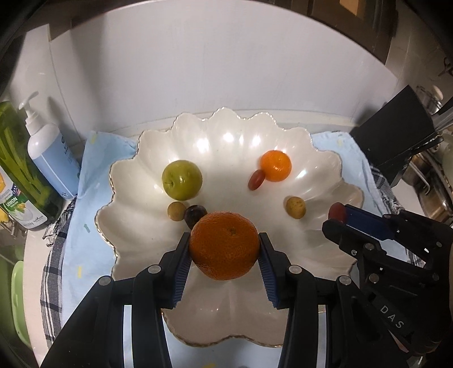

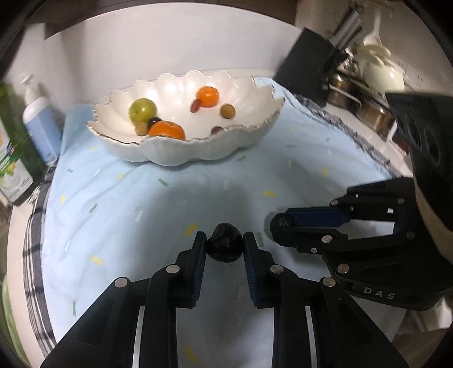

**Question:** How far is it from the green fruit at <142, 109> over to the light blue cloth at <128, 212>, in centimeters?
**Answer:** approximately 16.7 cm

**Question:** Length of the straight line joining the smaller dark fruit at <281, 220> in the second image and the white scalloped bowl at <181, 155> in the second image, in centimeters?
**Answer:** approximately 10.6 cm

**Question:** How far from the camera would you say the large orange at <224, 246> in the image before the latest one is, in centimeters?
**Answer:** approximately 9.2 cm

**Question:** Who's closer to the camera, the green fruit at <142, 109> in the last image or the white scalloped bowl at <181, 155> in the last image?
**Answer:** the white scalloped bowl

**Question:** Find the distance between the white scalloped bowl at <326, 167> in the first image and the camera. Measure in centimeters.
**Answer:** approximately 20.4 cm

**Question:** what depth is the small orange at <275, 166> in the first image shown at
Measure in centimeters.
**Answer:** approximately 21.8 cm

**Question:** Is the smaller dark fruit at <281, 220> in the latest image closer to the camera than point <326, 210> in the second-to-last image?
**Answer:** yes

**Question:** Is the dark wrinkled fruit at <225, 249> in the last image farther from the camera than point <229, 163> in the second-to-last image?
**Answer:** no

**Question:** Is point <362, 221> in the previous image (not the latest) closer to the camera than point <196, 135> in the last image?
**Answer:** yes

